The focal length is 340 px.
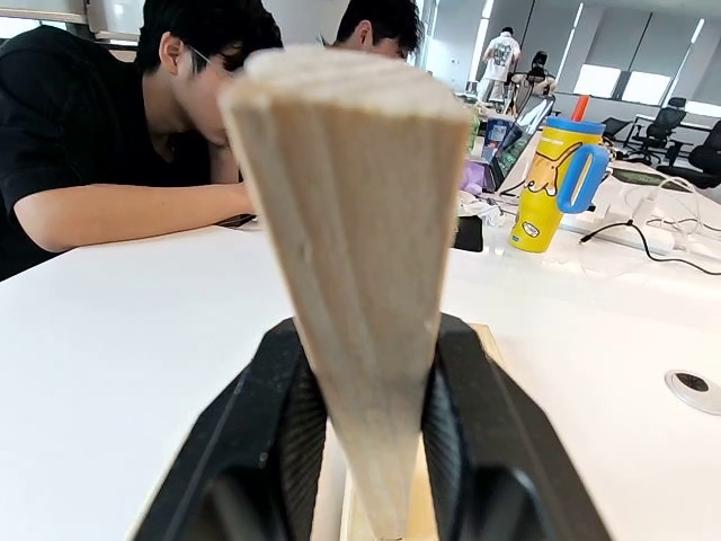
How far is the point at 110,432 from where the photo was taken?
23.9 cm

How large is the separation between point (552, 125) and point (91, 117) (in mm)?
692

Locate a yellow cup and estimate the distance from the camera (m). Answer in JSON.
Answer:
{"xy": [546, 187], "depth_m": 0.545}

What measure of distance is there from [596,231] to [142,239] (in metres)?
0.813

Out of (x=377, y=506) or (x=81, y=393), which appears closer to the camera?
(x=377, y=506)

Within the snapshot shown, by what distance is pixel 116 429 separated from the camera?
0.242 metres

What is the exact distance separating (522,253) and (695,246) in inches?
17.11

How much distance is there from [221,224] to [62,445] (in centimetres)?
38.9

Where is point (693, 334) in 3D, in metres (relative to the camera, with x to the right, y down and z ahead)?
(0.413, 0.049, 0.431)

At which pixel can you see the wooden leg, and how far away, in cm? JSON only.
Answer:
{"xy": [348, 227], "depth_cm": 5.3}

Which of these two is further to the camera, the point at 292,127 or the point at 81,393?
the point at 81,393

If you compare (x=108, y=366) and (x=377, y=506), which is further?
(x=108, y=366)

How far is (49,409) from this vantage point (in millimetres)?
248

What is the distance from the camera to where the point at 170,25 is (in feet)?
1.822

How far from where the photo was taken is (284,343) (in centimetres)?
6.9

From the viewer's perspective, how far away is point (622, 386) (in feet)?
1.107

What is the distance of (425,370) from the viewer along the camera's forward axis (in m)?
0.066

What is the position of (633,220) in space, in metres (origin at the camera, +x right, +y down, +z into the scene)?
(0.540, -0.153, 0.695)

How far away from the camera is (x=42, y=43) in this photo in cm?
46.9
